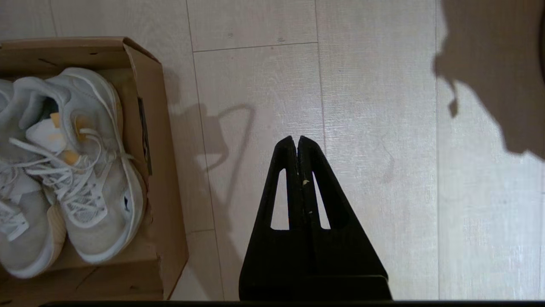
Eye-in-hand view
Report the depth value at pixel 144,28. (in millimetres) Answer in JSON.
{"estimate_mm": 429}
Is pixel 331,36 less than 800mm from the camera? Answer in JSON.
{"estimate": true}
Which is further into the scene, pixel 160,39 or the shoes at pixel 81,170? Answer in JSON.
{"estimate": "pixel 160,39"}
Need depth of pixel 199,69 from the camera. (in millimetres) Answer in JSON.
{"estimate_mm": 439}
